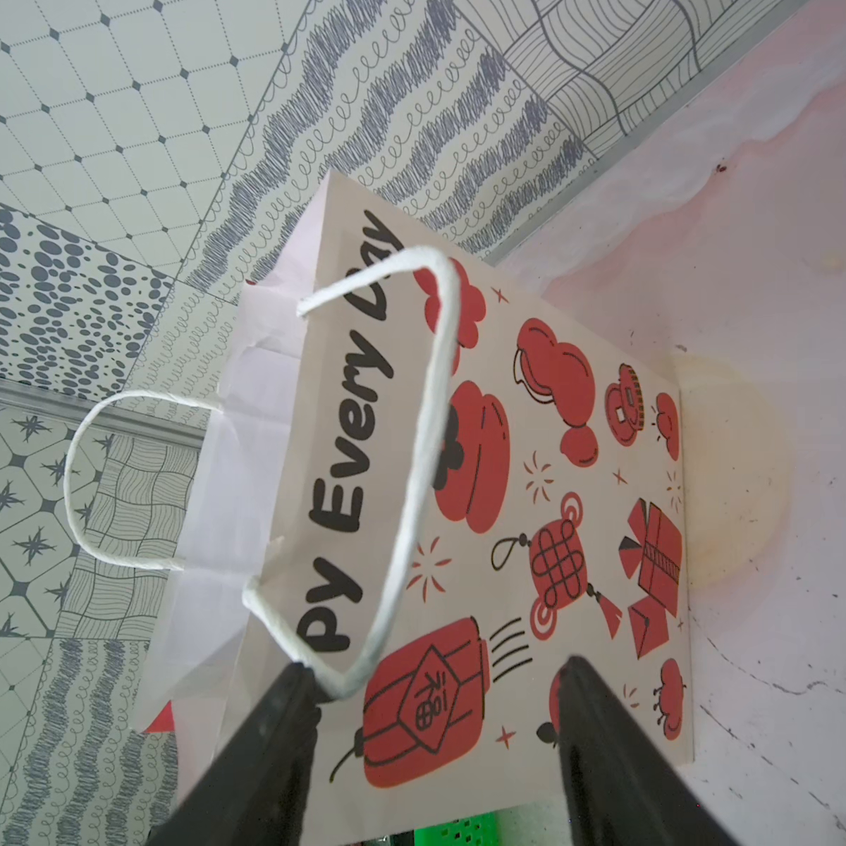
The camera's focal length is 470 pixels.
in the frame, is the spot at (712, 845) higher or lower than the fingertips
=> The spot at (712, 845) is lower in the frame.
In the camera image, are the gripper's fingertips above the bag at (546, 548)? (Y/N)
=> N.
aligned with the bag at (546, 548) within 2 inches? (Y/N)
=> N
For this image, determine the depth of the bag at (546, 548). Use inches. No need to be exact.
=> Estimated at 8 inches.
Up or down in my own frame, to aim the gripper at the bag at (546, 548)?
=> Move the gripper down.
